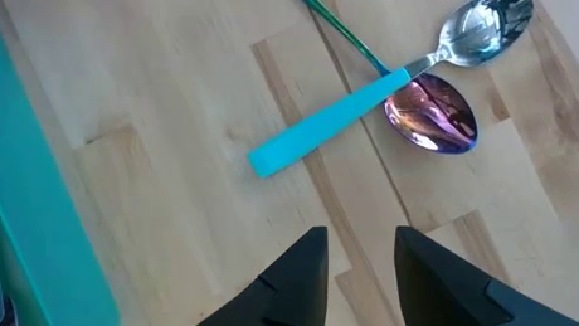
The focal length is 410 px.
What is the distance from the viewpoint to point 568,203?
0.241 m

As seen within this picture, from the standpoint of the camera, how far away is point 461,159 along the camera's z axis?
0.250 m

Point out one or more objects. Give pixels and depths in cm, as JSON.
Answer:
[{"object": "crossed silver spoon", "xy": [485, 23], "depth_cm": 24.7}]

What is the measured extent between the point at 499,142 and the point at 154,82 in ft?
0.729

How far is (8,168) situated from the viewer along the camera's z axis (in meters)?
0.230

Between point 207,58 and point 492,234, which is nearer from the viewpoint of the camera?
point 492,234

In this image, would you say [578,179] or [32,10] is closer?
[578,179]

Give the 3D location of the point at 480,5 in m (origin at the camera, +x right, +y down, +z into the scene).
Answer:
(0.119, -0.099, 0.249)

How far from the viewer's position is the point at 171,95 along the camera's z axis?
27.2 cm

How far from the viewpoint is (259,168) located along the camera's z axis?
26.1cm

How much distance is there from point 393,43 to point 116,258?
0.222 meters

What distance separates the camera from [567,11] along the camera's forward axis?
248mm

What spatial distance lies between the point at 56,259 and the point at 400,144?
0.680 feet

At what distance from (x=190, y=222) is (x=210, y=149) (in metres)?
0.048

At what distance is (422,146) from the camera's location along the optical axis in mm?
247

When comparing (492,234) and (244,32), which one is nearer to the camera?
(492,234)

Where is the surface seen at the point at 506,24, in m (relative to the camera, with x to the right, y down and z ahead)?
(0.134, -0.086, 0.244)

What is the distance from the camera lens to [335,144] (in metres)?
0.259
